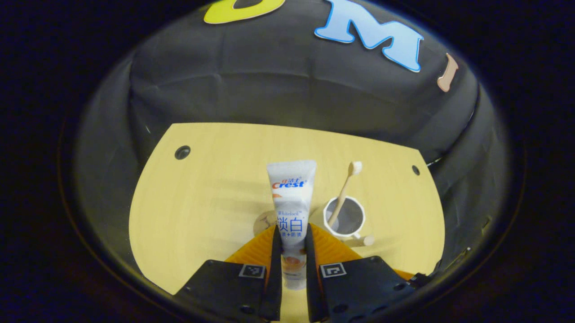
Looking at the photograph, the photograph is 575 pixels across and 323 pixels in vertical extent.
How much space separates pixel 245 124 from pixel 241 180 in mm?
233

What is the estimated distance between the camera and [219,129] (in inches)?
16.83

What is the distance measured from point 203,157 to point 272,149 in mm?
201

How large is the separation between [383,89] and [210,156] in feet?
2.031

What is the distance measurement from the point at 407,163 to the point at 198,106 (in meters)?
0.952

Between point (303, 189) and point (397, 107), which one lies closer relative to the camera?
point (303, 189)

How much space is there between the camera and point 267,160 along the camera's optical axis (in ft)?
1.250

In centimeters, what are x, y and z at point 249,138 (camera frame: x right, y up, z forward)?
(-11.6, 8.8, 41.8)

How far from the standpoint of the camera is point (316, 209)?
1.043 feet

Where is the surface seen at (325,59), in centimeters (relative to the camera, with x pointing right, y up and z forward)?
(11.4, 36.5, 31.6)

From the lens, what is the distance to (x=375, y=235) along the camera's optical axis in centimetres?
29.1

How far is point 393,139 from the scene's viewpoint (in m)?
0.540

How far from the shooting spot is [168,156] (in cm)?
33.2

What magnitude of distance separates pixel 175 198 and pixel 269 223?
0.248 m

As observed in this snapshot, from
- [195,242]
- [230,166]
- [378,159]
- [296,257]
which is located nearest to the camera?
[296,257]

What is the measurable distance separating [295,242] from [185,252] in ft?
0.948

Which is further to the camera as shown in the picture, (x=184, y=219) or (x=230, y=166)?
(x=230, y=166)

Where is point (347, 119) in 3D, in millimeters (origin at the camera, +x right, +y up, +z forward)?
(229, 196, 489)

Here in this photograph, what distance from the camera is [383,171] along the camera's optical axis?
42.9cm

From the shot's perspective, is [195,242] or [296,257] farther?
[195,242]

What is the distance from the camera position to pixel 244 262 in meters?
0.074

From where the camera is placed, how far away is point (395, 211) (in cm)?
34.1

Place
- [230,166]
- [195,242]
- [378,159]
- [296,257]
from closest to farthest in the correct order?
[296,257] → [195,242] → [230,166] → [378,159]
